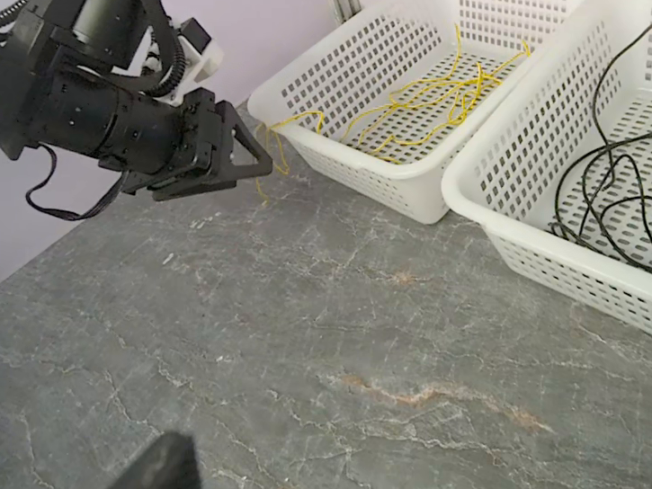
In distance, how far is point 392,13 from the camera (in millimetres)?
742

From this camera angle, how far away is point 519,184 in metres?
0.531

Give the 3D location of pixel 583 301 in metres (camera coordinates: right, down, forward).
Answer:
(0.209, 0.042, 0.475)

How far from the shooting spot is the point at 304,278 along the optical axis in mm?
614

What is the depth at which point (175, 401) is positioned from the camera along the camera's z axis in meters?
0.573

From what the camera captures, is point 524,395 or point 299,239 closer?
point 524,395

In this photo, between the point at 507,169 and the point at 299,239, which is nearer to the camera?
the point at 507,169

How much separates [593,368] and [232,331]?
32.1 cm

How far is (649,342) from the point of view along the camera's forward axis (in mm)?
445

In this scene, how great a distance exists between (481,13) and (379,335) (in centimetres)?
43.5

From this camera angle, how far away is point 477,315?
517mm

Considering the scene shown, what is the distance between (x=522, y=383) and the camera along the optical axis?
0.465 meters

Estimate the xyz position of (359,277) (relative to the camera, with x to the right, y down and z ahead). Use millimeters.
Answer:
(37, 25, 591)

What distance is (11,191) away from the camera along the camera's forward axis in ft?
2.659

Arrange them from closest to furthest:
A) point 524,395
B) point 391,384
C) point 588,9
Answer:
point 524,395 < point 391,384 < point 588,9

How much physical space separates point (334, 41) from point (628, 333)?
0.442 meters

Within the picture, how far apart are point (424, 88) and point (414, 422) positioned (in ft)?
1.358

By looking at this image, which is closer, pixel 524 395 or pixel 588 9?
pixel 524 395

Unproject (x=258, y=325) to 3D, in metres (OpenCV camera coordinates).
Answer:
(-0.055, 0.064, 0.596)

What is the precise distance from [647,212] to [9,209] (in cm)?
73.4

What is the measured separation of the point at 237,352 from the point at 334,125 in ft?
0.908

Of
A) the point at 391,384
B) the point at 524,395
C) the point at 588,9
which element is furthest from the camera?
the point at 588,9

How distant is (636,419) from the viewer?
0.417 meters
